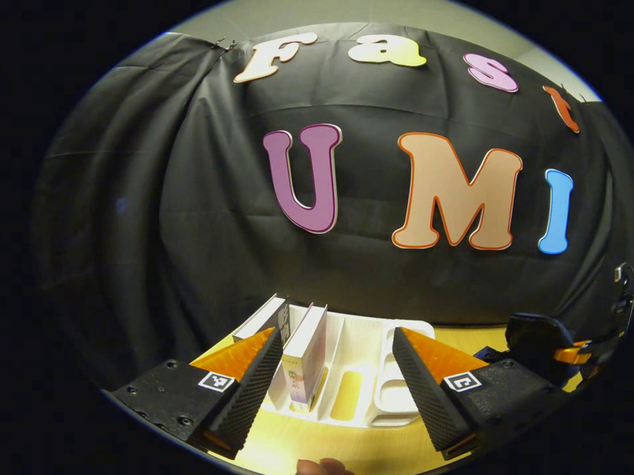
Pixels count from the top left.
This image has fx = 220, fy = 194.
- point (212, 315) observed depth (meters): 0.66
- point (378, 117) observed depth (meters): 0.43
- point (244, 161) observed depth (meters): 0.56
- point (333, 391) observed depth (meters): 0.33
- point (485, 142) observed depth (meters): 0.35
